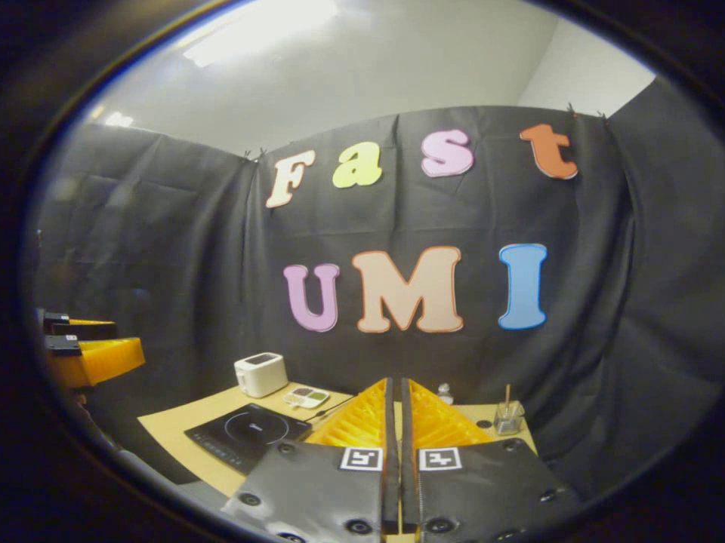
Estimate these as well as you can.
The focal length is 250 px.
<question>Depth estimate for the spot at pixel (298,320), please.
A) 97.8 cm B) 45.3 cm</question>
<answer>A) 97.8 cm</answer>
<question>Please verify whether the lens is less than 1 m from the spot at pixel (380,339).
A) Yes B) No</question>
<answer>A) Yes</answer>
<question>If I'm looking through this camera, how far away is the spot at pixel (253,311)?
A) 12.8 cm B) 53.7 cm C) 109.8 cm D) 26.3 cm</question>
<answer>C) 109.8 cm</answer>
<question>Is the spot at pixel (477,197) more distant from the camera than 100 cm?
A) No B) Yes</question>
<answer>A) No</answer>
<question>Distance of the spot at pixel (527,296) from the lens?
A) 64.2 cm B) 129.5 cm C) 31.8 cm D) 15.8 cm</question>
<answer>A) 64.2 cm</answer>
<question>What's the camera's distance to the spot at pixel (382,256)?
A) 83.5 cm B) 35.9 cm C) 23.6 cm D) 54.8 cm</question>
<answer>A) 83.5 cm</answer>
